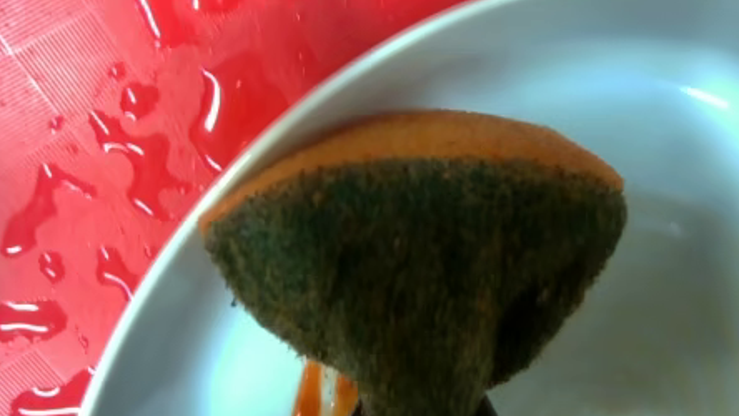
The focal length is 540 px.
For this image, determine the depth of the tray at pixel (94, 170). (in mm)
Answer:
around 87 mm
Tell me the distance from the camera to the spot at pixel (295, 381). (in mm)
Answer:
around 94 mm
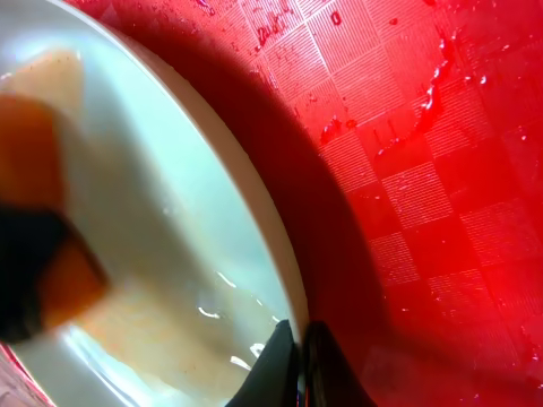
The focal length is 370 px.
For this image, determine the depth of the sponge at pixel (25, 149). (in mm)
Answer:
around 142 mm
Tell me the distance from the camera to the tray at pixel (454, 226). (in mm)
Answer:
around 75 mm
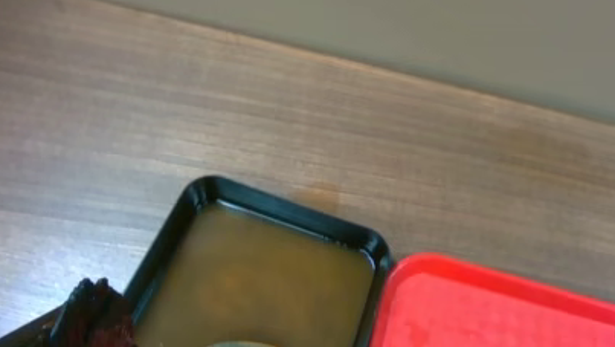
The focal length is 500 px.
For this image, determine the depth of the spot at pixel (383, 165). (in mm)
Answer:
around 519 mm
Tell me the distance from the camera to the spot at pixel (156, 81). (in mm)
Answer:
around 559 mm
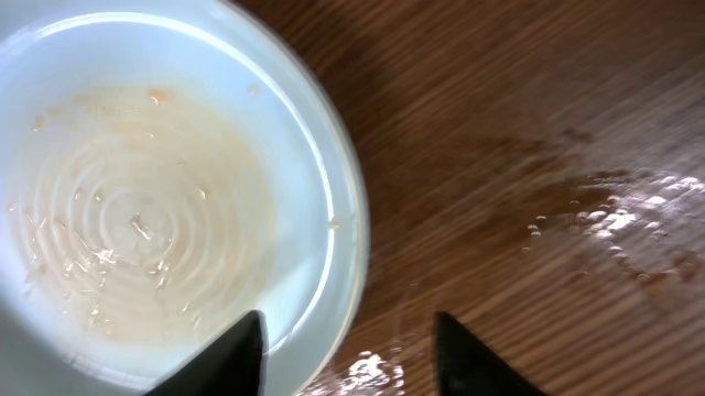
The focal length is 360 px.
For this image, determine the depth of the plate at pixel (143, 209). (in mm)
Answer:
around 162 mm
Tell me the distance from the camera to the spot at pixel (359, 43). (in mm)
Answer:
around 140 mm
